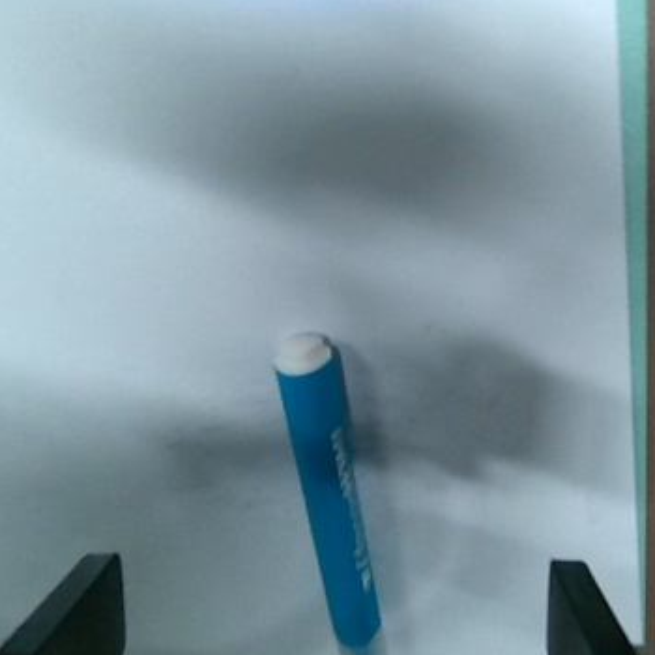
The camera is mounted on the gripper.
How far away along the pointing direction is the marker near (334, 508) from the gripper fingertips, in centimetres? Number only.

3.6

